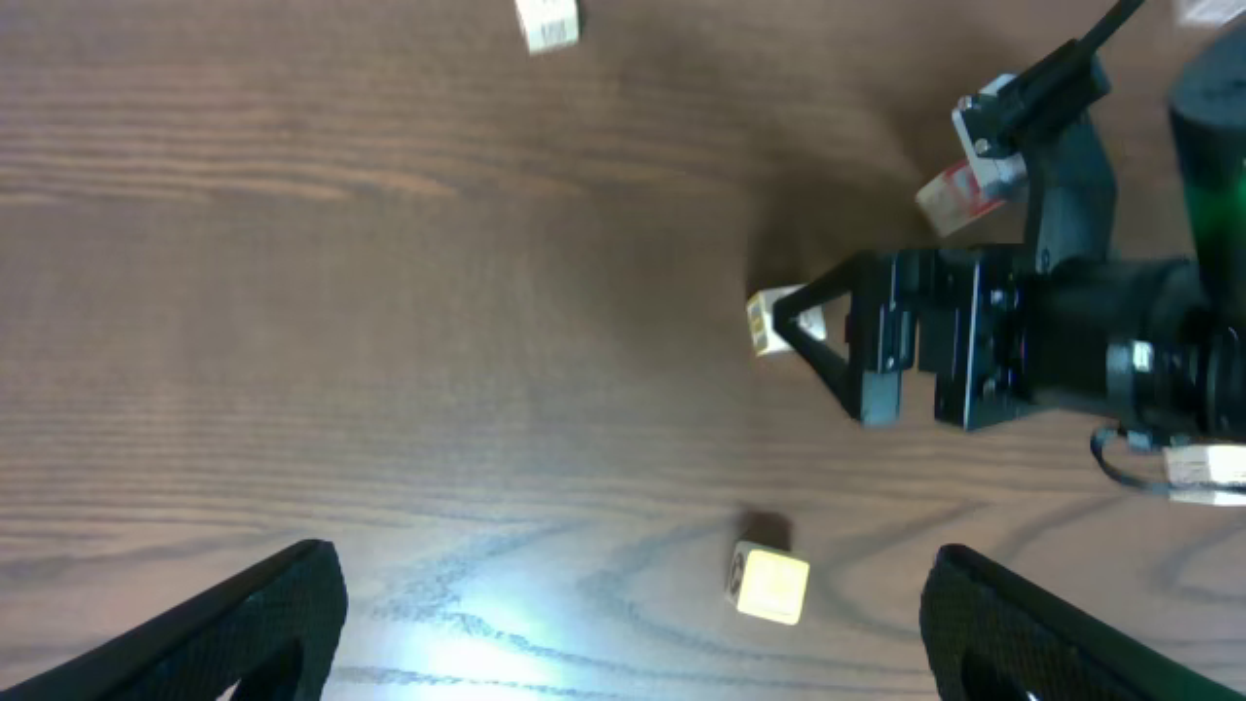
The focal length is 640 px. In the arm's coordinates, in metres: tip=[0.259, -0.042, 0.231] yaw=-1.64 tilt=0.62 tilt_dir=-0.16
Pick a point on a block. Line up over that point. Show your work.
Block: at (768, 581)
Where the gripper would land: (597, 488)
Error right in the image ≈ 0.082 m
Error up in the image ≈ -0.042 m
Image right, in the arm's axes = (cos(yaw), sin(yaw)) = (cos(-1.64), sin(-1.64)) = (-0.069, -0.998)
Image up, in the arm's axes = (-sin(yaw), cos(yaw)) = (0.998, -0.069)
Move = error right * image right + error up * image up = 0.082 * (-0.069, -0.998) + (-0.042) * (0.998, -0.069) = (-0.048, -0.079) m
Goal = tip + move = (0.259, -0.042) + (-0.048, -0.079) = (0.211, -0.121) m
Distance to move = sqrt((-0.048)^2 + (-0.079)^2) = 0.092 m
Lined up before moving (within 0.02 m)? 0.092 >= 0.02, so no
